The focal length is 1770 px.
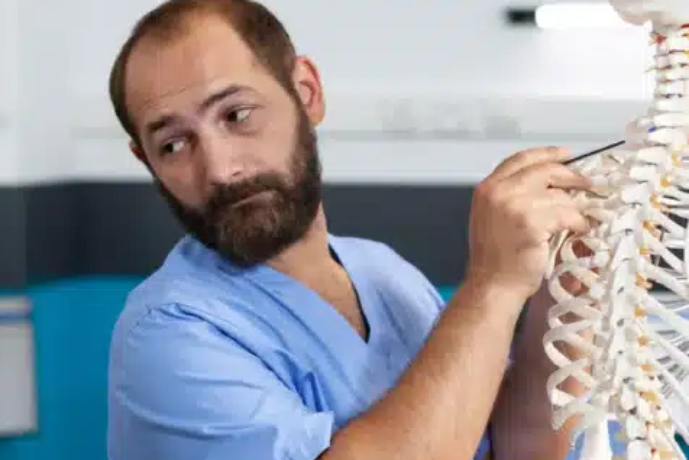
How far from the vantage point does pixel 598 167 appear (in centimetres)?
152

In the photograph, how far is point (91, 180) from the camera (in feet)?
13.2

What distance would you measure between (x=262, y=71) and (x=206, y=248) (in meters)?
0.17

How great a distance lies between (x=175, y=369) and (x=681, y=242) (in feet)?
1.40

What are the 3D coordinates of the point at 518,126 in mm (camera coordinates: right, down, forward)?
(368, -219, 3790)

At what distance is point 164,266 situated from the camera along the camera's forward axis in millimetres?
1599

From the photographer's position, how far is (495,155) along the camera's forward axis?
3831 mm

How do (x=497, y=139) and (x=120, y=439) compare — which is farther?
(x=497, y=139)

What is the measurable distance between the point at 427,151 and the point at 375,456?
2518mm

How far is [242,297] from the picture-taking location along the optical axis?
1.56 metres

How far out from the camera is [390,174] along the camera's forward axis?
12.7 ft

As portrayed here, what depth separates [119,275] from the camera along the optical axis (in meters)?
4.02

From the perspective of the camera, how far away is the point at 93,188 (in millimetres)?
4024

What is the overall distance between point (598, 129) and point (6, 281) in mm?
1283

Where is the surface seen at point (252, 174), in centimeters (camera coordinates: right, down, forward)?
(-8, -5, 152)

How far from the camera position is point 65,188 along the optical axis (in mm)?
3959

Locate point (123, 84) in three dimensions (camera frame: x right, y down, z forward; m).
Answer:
(-0.20, -0.13, 1.58)

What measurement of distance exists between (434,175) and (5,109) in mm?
932

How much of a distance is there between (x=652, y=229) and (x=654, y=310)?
74mm

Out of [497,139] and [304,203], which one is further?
[497,139]
